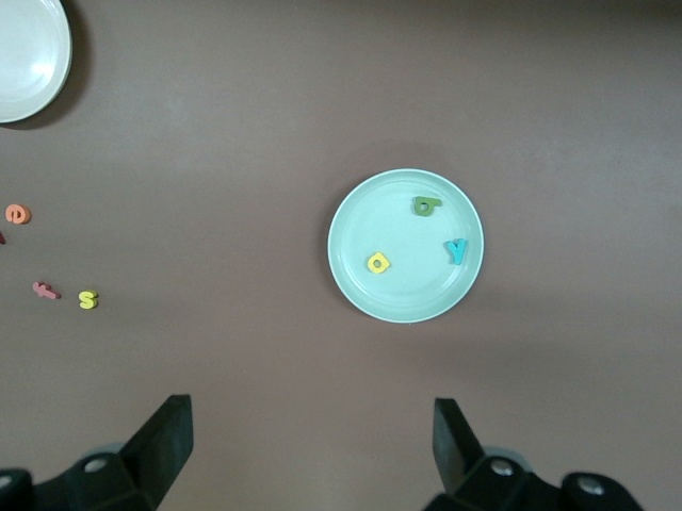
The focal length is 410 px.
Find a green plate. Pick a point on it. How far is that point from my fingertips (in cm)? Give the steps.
Where the fingertips would meet: at (316, 407), depth ≈ 16.4 cm
Green plate: at (357, 272), depth ≈ 55.0 cm
Forward = object depth - fingertip depth = 55.0 - 16.4 = 38.6 cm
Right of the fingertips ≈ 2.9 cm
Down from the fingertips ≈ -4.0 cm
Straight-line distance = sqrt(forward^2 + right^2 + down^2) = sqrt(38.6^2 + 2.9^2 + (-4.0)^2) = 38.9 cm
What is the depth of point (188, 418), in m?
0.15
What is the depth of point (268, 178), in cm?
53.8
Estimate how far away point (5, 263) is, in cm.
56.2
